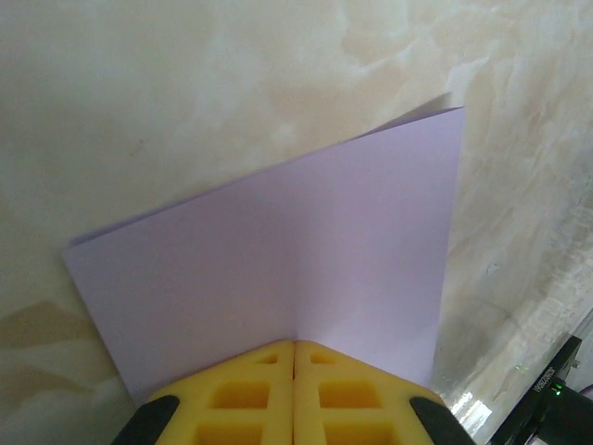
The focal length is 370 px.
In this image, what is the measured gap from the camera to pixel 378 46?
3.04 inches

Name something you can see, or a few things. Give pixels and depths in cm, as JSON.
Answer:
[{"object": "paper", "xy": [278, 250], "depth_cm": 7.9}]

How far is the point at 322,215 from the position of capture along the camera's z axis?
0.276 feet

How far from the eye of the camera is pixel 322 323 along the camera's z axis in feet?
0.321

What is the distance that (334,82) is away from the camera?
0.073 metres

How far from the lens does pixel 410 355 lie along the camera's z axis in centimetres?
14.1

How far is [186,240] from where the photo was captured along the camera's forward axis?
6.4 cm

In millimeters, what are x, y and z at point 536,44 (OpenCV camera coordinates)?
(83, -61, 122)

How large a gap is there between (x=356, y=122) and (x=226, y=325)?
52 mm

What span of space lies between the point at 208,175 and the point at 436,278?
10.1cm

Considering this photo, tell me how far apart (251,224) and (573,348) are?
50.3cm

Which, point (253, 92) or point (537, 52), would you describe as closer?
point (253, 92)

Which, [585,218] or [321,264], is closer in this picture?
[321,264]

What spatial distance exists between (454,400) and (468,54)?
18.7 cm

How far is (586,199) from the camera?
0.241 m

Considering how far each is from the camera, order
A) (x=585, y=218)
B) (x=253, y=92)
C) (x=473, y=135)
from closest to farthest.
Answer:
(x=253, y=92), (x=473, y=135), (x=585, y=218)

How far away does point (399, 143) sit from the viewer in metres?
0.093

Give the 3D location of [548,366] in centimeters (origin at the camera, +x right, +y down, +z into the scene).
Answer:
(28.1, 15.3, 39.1)
